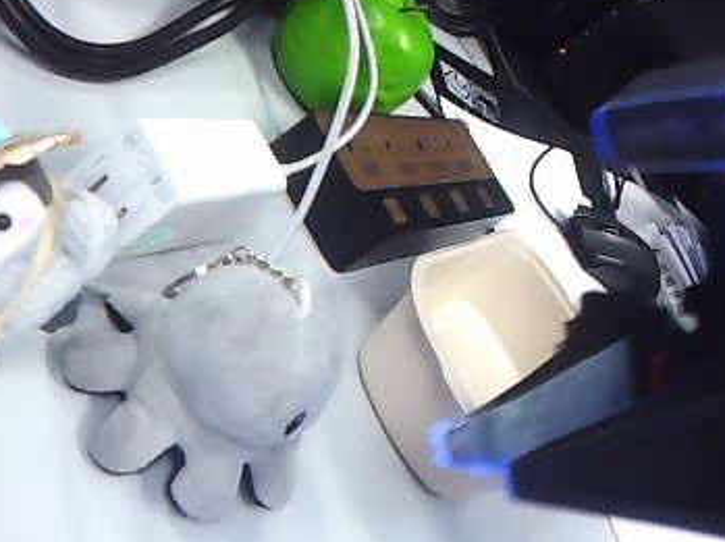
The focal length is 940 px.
What is the depth value of the black hub at (412, 171)?
a: 692 mm
b: 246 mm
c: 347 mm
d: 490 mm
Answer: d: 490 mm
What's the depth of the white adapter at (188, 183) in this frame?
a: 303 mm
b: 147 mm
c: 72 mm
Answer: a: 303 mm
I want to know how far the paper lunch box at (487, 306) is from the camera.
a: 522 mm
b: 823 mm
Answer: a: 522 mm
Could you estimate how far the fluffy octopus at (219, 376) is from the camera?
a: 270 mm
b: 50 mm
c: 88 mm
d: 154 mm
Answer: a: 270 mm
Can you estimate how far point (273, 312) is from the black hub at (412, 171)?
a: 225 mm
b: 487 mm
c: 1055 mm
d: 2285 mm
Answer: a: 225 mm
